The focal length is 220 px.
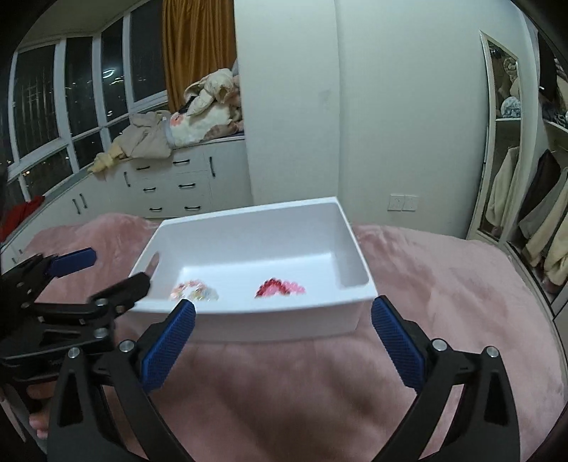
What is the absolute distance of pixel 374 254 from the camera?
1.121 ft

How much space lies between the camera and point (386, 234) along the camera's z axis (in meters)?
0.382

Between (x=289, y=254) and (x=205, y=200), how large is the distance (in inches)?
46.61

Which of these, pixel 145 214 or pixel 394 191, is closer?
pixel 394 191

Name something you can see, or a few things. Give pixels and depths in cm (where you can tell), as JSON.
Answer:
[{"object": "white wall column", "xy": [295, 107], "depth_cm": 71.8}, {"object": "pastel bracelets", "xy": [195, 290]}]

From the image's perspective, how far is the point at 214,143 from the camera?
113.8 cm

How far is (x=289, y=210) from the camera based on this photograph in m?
0.314

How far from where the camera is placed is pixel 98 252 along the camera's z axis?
1.202ft

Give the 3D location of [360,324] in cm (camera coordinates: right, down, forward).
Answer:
(9.6, 11.1, 24.8)

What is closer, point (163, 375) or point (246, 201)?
point (163, 375)

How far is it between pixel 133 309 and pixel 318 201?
0.280 m

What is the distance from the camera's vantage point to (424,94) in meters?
0.658

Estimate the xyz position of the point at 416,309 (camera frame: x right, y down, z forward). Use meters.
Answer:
(0.179, 0.099, 0.245)

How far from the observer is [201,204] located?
139.6cm

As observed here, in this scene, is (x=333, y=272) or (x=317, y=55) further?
(x=317, y=55)

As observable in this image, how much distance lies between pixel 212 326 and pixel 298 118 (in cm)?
77.3

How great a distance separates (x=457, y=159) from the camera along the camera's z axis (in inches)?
31.54

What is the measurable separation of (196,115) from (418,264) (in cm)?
124.6
